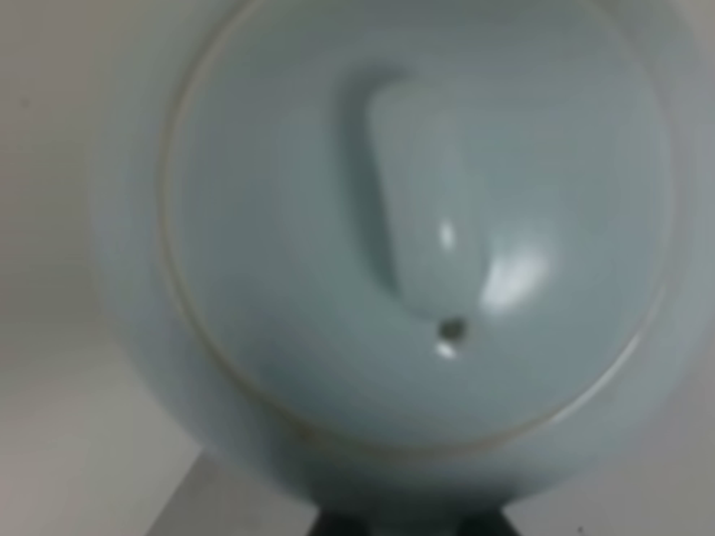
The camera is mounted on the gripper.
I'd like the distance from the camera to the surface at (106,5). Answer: approximately 17.7 centimetres
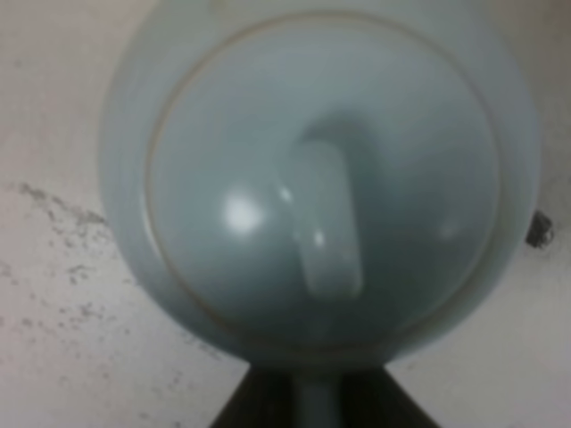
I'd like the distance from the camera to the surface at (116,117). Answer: approximately 14.2 centimetres
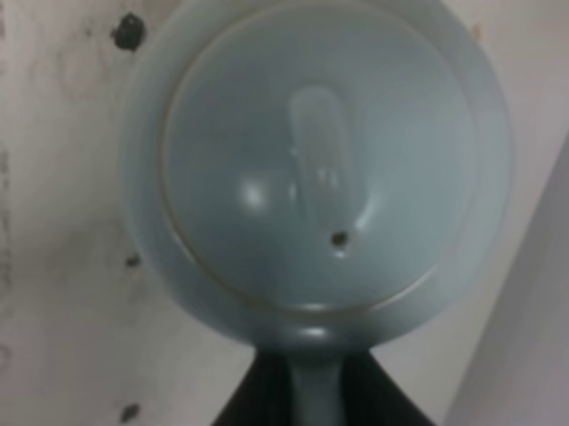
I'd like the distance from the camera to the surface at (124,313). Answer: approximately 21.5 centimetres
